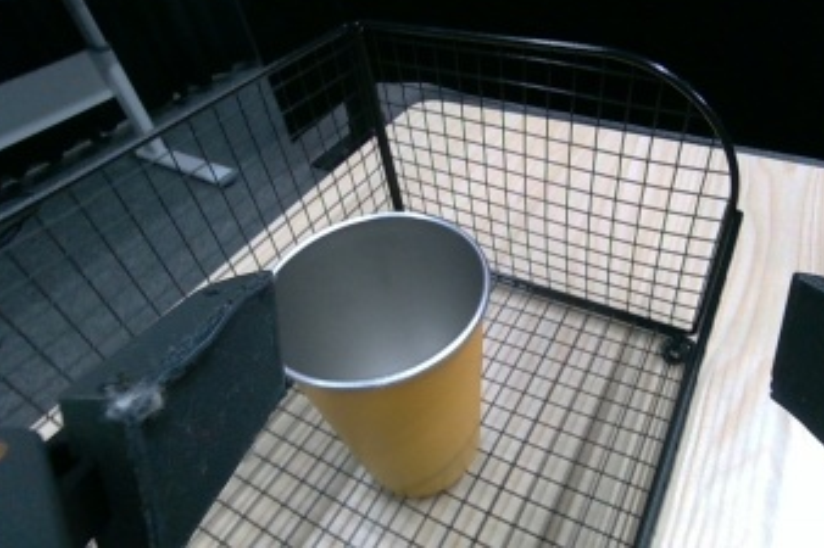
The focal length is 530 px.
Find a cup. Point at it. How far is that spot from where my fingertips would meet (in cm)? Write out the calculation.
Where the fingertips would meet: at (525, 291), depth ≈ 11.4 cm
Cup: at (383, 281), depth ≈ 24.1 cm
Ahead = object depth - fingertip depth = 24.1 - 11.4 = 12.7 cm
Right of the fingertips ≈ -5.4 cm
Down from the fingertips ≈ 0.4 cm
Straight-line distance = sqrt(ahead^2 + right^2 + down^2) = sqrt(12.7^2 + (-5.4)^2 + 0.4^2) = 13.8 cm
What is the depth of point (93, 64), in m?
1.697
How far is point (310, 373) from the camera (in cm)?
22.3
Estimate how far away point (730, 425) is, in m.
0.272
